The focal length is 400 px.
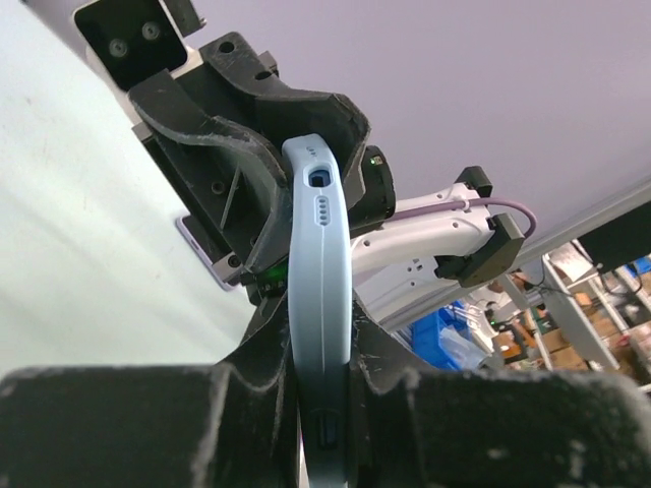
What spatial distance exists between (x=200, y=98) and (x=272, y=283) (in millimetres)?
151

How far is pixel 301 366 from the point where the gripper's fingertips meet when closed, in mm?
66

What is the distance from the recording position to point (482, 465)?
3.0cm

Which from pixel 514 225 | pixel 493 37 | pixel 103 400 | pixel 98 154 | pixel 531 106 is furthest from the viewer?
pixel 531 106

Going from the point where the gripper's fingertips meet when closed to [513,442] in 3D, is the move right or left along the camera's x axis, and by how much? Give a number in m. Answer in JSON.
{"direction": "right", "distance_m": 0.016}

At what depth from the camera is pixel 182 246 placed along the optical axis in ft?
2.122

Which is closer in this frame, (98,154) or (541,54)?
(98,154)

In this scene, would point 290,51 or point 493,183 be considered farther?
point 493,183

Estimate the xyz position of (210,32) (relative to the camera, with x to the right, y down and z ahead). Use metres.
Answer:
(-0.216, -0.389, 0.713)

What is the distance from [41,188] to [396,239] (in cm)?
46.4

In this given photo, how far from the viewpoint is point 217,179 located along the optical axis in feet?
0.593

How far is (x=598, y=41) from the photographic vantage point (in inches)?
25.33

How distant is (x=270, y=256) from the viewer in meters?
0.165

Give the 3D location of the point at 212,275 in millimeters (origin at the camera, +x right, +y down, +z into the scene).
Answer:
(-196, 47, 663)

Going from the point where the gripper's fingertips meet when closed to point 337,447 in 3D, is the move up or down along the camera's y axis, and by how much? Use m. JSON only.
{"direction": "down", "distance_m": 0.028}

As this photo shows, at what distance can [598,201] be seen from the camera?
789mm

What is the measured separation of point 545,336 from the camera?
3942 mm

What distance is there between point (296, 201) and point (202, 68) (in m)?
0.140

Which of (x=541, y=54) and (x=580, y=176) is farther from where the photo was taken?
(x=580, y=176)

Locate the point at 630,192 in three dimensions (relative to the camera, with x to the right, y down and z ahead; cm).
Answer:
(58.3, -10.5, 76.2)

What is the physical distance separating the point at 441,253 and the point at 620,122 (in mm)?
552

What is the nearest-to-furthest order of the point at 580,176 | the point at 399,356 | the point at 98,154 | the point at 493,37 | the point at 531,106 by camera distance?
the point at 399,356 → the point at 98,154 → the point at 493,37 → the point at 531,106 → the point at 580,176

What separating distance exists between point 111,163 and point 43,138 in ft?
0.307

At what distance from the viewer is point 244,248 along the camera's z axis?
17.7 cm

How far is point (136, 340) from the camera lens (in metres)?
0.500

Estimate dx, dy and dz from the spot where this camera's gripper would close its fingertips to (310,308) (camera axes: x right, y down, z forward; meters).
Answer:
(-0.002, -0.005, -0.068)

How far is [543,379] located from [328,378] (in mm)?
56
